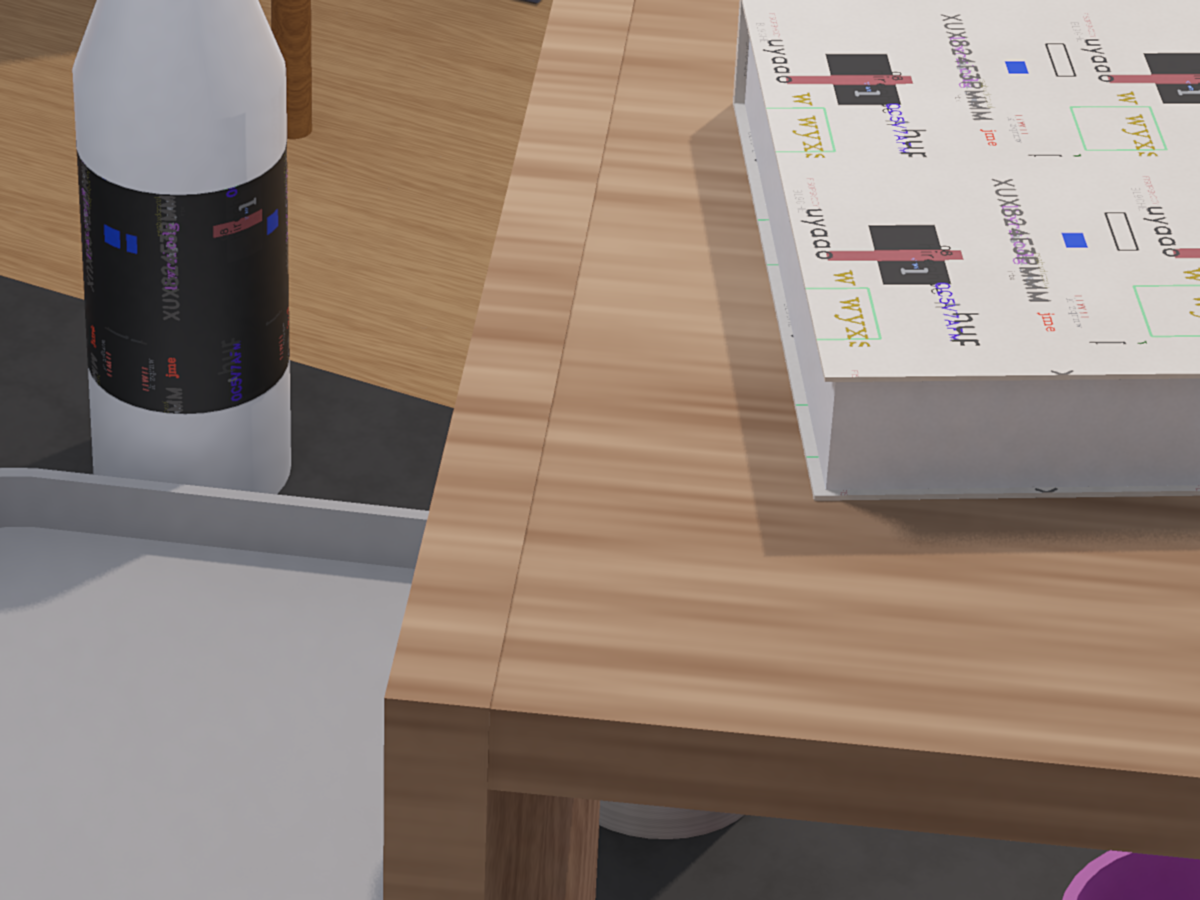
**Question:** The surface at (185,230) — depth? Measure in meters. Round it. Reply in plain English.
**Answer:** Somewhere near 1.03 metres.

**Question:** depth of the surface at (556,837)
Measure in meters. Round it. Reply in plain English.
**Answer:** Close to 0.73 metres.

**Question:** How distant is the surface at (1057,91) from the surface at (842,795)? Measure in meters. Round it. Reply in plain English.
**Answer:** Around 0.16 metres.

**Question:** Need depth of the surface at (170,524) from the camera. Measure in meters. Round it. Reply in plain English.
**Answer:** The surface at (170,524) sits about 1.07 metres away.

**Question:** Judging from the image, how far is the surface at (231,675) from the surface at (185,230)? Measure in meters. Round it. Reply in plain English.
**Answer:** My estimate is 0.13 metres.

